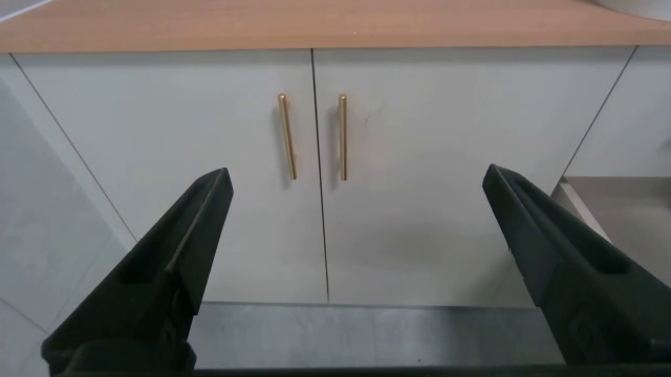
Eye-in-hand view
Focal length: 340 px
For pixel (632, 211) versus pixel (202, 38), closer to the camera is pixel (202, 38).
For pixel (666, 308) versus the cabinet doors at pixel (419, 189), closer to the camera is pixel (666, 308).
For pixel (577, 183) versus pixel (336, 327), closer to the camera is pixel (577, 183).
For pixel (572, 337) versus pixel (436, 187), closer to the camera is pixel (572, 337).
